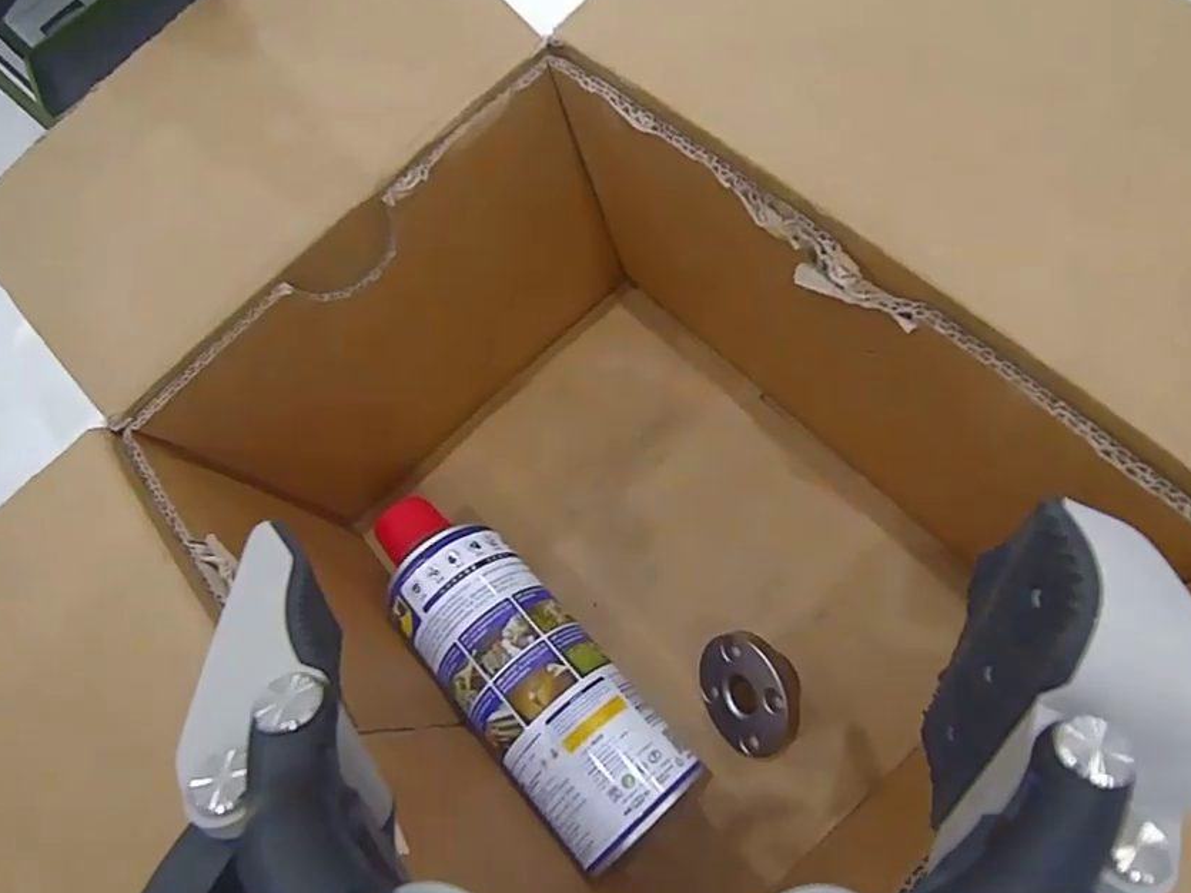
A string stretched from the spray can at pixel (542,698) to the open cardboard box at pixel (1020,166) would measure 0.260 m.
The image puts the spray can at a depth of 0.284 m.
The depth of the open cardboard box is 0.205 m.
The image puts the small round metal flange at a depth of 0.305 m.
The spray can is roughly 0.064 m across.
